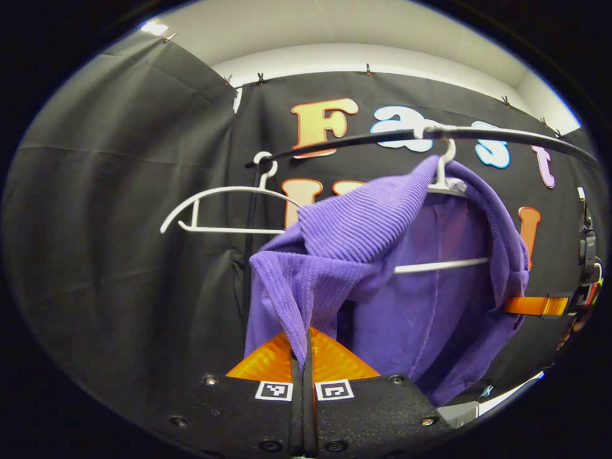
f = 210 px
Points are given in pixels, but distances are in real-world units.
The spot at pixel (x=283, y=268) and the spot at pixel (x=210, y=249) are 74.1 centimetres apart.
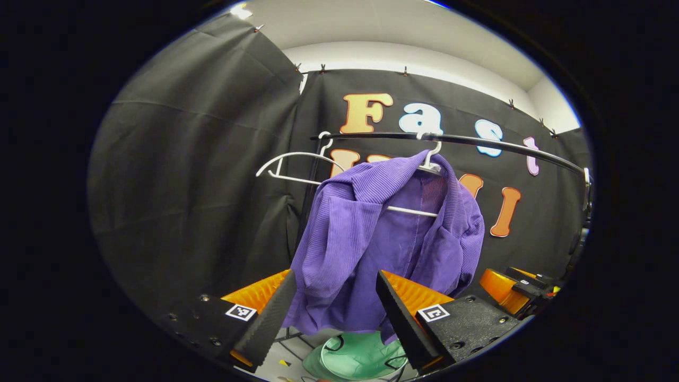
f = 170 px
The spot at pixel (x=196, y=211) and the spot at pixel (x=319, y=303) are 53.7 centimetres apart.
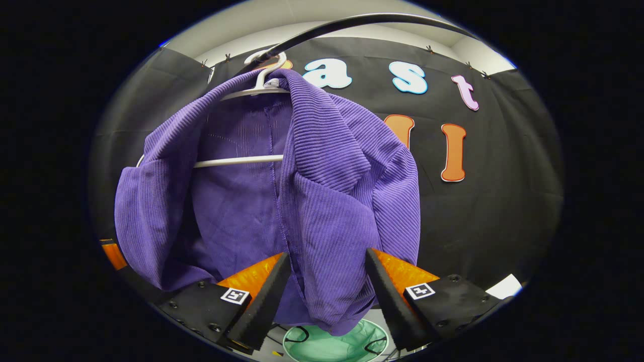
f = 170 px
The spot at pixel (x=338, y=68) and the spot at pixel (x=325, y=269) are 85.1 centimetres apart.
